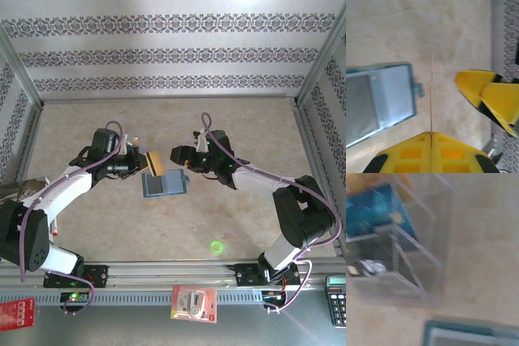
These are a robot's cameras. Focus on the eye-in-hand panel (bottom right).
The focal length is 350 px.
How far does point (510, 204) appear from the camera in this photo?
24.4 centimetres

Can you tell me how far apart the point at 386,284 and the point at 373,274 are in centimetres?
1.5

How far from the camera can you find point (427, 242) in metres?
0.280

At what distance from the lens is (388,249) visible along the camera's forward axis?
0.262m

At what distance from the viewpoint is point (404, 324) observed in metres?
0.290

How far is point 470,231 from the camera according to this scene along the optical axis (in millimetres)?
263

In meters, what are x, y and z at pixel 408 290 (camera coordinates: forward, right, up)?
(0.273, -0.019, -0.024)

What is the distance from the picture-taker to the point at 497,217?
24.9cm

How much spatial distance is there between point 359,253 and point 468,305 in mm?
99

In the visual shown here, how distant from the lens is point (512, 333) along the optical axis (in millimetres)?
221

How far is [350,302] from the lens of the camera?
355 mm

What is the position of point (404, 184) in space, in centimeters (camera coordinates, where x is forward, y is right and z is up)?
(25.0, -2.0, 5.2)

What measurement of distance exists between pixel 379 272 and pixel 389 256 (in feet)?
0.075

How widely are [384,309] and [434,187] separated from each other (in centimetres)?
11.4

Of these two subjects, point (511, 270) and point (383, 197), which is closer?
point (511, 270)

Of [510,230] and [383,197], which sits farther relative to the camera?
[383,197]

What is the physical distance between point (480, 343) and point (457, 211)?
104 mm

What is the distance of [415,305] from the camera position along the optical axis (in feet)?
0.944

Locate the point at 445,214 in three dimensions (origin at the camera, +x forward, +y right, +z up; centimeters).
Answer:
(28.4, 0.9, 3.5)
